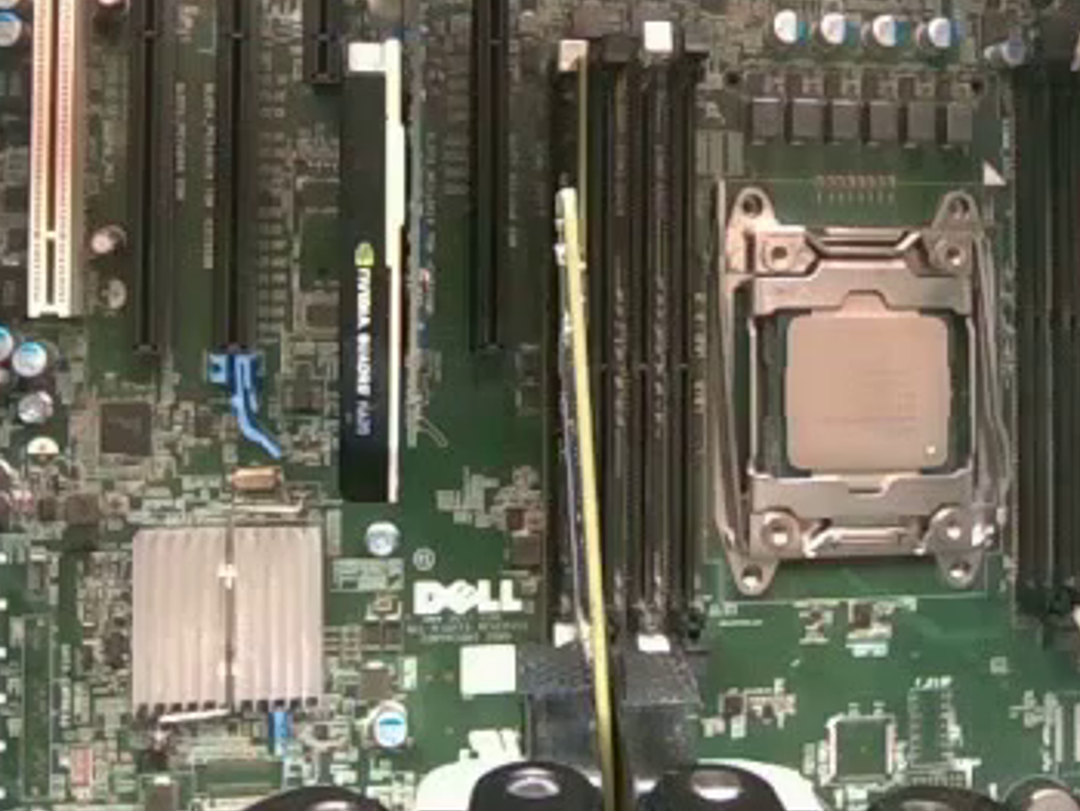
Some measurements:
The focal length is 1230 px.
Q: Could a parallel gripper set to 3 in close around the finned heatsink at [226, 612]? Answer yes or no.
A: yes
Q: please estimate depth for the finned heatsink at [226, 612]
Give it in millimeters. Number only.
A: 287
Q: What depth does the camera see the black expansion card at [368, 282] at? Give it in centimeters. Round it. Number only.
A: 23
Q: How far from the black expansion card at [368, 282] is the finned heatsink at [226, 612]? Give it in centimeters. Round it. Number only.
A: 10
